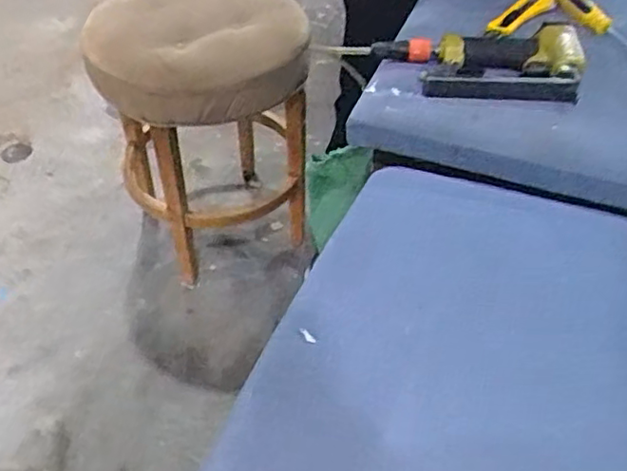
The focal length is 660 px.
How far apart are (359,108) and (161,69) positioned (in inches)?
24.20

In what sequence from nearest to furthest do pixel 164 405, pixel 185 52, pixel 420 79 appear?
1. pixel 420 79
2. pixel 185 52
3. pixel 164 405

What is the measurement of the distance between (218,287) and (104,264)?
326 mm

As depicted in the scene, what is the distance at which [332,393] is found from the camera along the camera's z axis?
560 millimetres

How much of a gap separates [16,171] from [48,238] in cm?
31.7

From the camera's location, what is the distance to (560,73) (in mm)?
752

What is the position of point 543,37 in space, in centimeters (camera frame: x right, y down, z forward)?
(28.1, -24.2, 80.1)

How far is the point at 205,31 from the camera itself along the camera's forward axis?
1357 millimetres

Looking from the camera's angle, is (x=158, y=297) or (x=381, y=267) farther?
(x=158, y=297)

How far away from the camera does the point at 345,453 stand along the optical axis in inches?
20.49

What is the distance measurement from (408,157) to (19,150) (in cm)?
165.7

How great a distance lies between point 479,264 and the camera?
0.64 metres

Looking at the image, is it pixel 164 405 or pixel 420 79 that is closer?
pixel 420 79

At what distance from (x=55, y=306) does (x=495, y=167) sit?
1.24 m

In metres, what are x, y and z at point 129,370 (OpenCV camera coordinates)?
(-0.409, 0.301, 1.461)

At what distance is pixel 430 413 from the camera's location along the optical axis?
1.786ft

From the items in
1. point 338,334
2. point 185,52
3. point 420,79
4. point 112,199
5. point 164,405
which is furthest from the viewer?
point 112,199

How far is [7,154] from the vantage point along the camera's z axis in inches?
80.03

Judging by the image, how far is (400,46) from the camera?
81.8 centimetres

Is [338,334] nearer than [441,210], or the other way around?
[338,334]

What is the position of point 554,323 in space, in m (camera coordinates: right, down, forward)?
(0.217, 0.079, 0.591)

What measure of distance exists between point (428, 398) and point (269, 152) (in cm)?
151.4

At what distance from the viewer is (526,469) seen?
501 millimetres
